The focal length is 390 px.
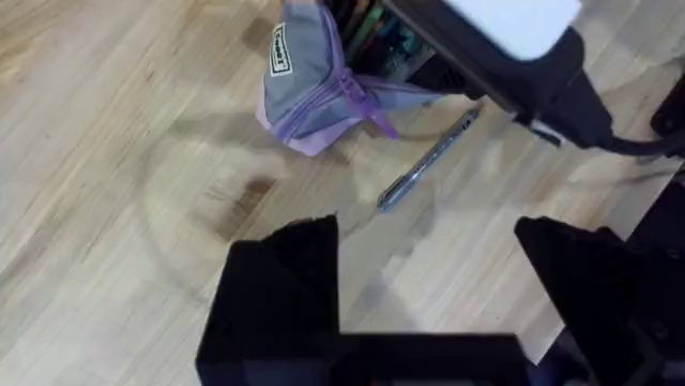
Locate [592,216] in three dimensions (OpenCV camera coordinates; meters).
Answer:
(0.288, 0.022, 0.444)

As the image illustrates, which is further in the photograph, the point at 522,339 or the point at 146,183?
the point at 522,339

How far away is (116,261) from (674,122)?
602mm

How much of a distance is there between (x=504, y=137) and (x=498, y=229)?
0.099 m

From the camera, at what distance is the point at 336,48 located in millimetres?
292

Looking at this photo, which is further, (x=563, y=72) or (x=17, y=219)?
(x=17, y=219)

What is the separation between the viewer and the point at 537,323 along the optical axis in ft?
1.446

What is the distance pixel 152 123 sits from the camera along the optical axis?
35.4 cm

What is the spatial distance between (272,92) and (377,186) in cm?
14.0

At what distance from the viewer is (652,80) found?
444 mm

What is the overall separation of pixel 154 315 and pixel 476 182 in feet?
1.141

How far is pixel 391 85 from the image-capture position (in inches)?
12.03

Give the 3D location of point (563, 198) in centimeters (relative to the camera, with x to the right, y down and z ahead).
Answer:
(25.0, 0.2, 43.5)

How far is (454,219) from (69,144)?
374mm

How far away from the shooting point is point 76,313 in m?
0.355

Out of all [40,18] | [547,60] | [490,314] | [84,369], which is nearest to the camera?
[547,60]

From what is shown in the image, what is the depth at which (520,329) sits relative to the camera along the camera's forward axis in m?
0.437

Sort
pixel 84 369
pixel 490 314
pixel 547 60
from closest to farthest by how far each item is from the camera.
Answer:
pixel 547 60 → pixel 84 369 → pixel 490 314

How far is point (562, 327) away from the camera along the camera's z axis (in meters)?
0.447

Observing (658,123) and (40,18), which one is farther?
(658,123)

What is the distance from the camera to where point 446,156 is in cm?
40.7

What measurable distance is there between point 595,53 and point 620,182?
149 mm

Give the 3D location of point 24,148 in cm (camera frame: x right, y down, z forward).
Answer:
(-27.4, -4.2, 33.8)
